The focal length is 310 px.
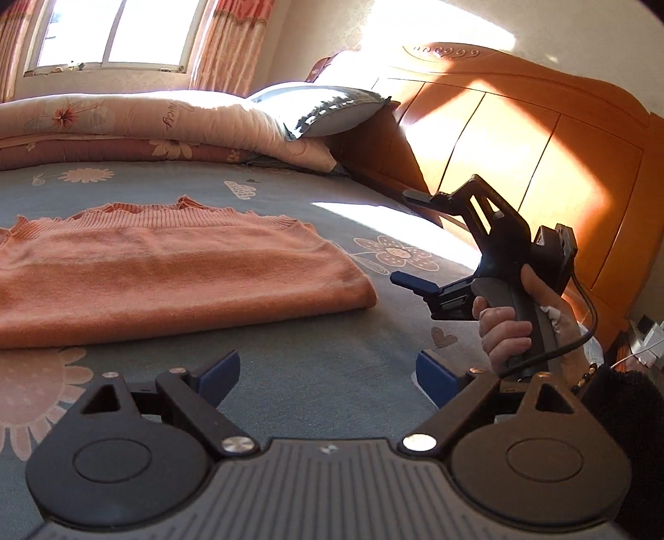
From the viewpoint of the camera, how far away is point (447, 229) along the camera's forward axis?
831 millimetres

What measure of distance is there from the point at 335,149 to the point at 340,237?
2.399 feet

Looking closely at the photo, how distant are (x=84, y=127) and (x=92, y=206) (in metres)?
0.437

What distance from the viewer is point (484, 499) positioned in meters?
0.041

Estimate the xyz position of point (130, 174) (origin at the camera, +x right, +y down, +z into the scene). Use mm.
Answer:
(-474, -251, 597)

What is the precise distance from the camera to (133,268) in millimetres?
272

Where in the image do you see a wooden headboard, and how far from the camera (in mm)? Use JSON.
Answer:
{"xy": [540, 137], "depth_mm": 606}

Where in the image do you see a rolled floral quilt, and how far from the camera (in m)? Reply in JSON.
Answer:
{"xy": [137, 125], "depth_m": 0.665}

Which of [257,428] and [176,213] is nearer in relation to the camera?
[257,428]

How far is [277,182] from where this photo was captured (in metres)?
0.794

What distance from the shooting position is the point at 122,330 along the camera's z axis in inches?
8.34

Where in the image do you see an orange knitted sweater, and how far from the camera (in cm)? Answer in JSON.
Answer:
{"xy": [158, 274], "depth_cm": 28.0}

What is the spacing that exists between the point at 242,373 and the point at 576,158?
82.7 centimetres

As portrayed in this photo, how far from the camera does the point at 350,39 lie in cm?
134.4

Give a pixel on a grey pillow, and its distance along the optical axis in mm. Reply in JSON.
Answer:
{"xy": [328, 110], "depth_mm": 917}

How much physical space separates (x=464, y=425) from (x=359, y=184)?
3.544 feet

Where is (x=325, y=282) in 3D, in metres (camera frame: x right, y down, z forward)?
(-0.004, 0.003, 0.350)

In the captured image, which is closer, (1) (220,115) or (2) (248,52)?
(1) (220,115)

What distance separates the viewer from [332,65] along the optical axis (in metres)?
1.365

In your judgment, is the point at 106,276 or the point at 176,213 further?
the point at 176,213

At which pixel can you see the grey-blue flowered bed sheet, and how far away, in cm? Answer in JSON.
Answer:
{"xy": [316, 374], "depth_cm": 25.1}

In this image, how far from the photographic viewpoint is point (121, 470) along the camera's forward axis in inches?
1.72
